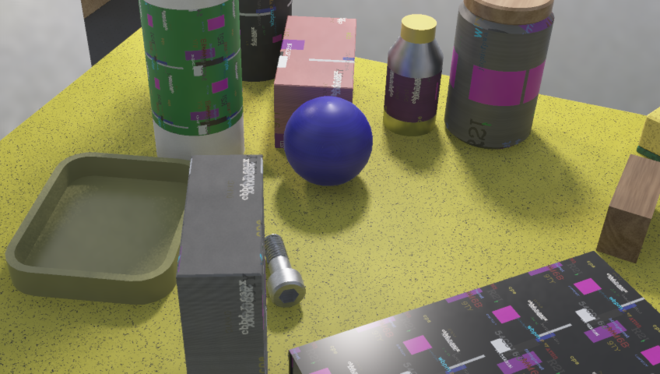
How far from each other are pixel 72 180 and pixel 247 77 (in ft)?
0.710

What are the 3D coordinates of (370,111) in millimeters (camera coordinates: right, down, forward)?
(38, -72, 783)

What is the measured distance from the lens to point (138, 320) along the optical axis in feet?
1.841

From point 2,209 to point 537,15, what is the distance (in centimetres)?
45.0

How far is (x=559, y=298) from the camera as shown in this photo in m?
0.555

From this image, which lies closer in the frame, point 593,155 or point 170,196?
point 170,196

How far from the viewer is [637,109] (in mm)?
1159

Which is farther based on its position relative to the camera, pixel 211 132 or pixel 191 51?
pixel 211 132

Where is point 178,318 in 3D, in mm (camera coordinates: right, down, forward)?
(-103, 89, 564)

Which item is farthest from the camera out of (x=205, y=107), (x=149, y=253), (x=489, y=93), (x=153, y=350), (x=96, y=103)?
(x=96, y=103)

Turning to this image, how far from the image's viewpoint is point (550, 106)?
79.9cm

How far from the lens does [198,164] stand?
0.430m

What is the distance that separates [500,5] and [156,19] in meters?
0.267

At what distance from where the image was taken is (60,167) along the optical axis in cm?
66.0

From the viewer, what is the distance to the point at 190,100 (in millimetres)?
649

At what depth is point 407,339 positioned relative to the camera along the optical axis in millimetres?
522

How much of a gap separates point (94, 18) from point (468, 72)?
1876 millimetres
